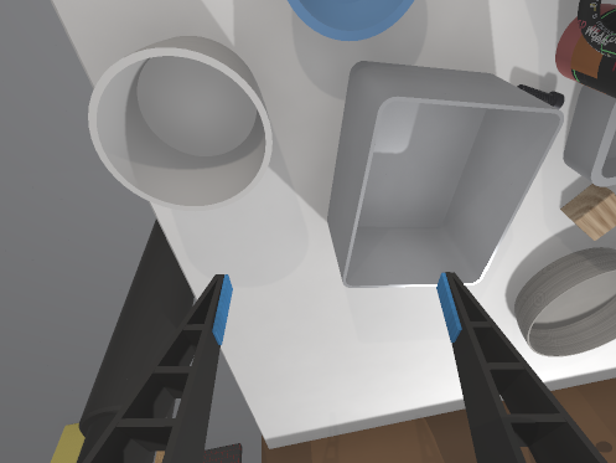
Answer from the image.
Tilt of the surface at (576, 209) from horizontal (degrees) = 90
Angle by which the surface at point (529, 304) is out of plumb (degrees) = 8
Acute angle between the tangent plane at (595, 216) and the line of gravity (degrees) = 89
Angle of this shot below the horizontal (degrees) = 51
